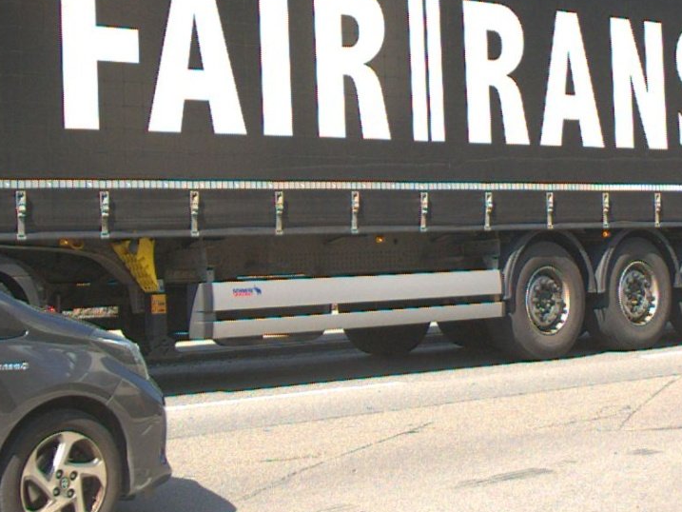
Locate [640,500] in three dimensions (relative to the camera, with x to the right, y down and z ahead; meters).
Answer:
(1.47, 1.14, 7.58)

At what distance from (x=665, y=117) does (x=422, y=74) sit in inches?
129

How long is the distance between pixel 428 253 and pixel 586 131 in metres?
1.95

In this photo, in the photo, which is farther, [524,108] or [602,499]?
[524,108]

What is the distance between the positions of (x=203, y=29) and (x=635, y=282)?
5.56 metres

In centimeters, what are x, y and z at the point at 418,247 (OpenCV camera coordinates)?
(69, -7, 1372)

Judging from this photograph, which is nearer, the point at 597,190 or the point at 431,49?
the point at 431,49

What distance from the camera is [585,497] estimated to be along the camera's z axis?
765 centimetres

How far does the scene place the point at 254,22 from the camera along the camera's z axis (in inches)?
461

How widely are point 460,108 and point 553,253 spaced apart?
5.54ft

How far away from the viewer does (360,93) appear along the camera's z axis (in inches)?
490

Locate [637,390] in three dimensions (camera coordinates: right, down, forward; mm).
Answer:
(2218, 954, 11504)

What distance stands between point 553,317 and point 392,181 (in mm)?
2368

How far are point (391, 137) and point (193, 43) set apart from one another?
2.07m

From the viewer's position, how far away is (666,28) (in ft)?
49.8

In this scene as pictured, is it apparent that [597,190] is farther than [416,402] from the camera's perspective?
Yes

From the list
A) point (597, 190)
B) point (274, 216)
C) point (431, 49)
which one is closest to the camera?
point (274, 216)

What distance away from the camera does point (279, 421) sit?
1007cm

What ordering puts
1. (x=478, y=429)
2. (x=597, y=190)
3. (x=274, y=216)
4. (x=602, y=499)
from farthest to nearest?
1. (x=597, y=190)
2. (x=274, y=216)
3. (x=478, y=429)
4. (x=602, y=499)

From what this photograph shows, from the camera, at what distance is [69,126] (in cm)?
1067

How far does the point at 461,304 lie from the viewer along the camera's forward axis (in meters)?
13.3

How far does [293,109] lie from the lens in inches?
474

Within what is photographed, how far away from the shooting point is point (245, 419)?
397 inches
